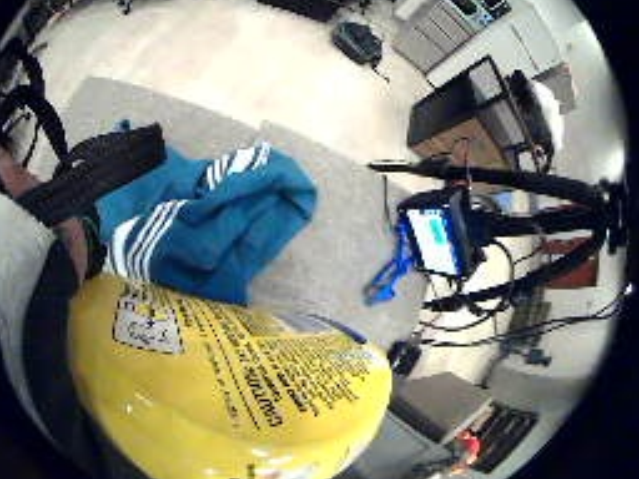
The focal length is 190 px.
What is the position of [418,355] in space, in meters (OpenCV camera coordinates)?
(0.188, 0.223, 0.309)

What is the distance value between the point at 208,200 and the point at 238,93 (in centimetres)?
91.9

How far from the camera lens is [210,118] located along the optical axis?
0.620 ft

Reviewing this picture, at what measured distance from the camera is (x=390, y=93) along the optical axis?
1.02 metres

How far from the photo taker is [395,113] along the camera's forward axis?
102.4cm

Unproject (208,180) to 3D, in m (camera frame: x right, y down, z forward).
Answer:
(-0.092, -0.047, 0.134)

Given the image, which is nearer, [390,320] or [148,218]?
[148,218]

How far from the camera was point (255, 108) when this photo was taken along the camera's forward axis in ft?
2.33

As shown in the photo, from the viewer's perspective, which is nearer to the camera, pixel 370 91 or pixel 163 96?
pixel 163 96

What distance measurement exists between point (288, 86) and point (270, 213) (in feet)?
3.13

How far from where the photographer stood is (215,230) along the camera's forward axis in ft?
0.44

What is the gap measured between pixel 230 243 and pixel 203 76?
1.06 m

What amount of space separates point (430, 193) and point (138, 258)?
13.44 inches

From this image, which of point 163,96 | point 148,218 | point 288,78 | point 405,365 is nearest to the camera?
point 148,218

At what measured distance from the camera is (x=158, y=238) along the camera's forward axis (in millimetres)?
104

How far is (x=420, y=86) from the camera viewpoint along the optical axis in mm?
1167

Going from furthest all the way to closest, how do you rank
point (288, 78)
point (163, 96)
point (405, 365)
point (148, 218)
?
point (288, 78) > point (405, 365) > point (163, 96) > point (148, 218)

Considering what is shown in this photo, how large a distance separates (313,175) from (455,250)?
8.97 inches

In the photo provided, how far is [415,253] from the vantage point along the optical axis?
12.56 inches

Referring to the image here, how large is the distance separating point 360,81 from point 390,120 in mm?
328

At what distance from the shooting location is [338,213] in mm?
266

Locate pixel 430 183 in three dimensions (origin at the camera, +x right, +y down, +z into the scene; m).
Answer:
(0.764, -0.354, 1.148)

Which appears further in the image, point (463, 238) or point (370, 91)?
point (370, 91)
